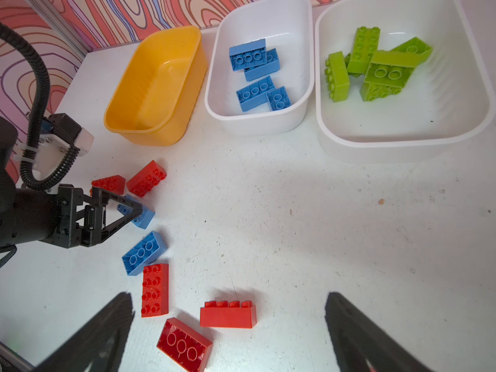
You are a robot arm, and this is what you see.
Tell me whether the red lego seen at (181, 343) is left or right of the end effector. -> left
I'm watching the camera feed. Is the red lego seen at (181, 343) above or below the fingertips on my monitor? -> below
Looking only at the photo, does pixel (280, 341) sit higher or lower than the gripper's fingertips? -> lower
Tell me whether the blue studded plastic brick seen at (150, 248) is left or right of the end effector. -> left
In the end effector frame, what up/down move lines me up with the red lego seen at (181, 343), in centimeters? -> down by 19.5
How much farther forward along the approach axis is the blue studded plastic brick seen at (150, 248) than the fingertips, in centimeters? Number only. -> 19.0
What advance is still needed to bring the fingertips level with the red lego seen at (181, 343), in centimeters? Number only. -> 8.8
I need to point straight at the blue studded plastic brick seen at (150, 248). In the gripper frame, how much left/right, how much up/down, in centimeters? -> left by 11.7, down by 14.4
